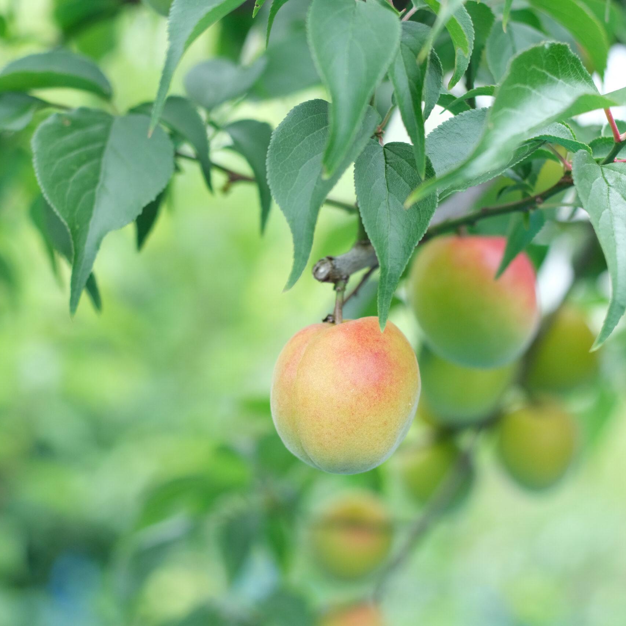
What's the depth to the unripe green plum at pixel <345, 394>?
About 11.5 inches
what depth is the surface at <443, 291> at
About 15.1 inches
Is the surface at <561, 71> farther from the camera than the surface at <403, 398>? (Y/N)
N
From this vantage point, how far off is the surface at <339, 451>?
About 11.6 inches
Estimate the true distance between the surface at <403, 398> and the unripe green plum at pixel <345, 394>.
About 0.7 inches
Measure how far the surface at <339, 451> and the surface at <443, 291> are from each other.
About 4.4 inches
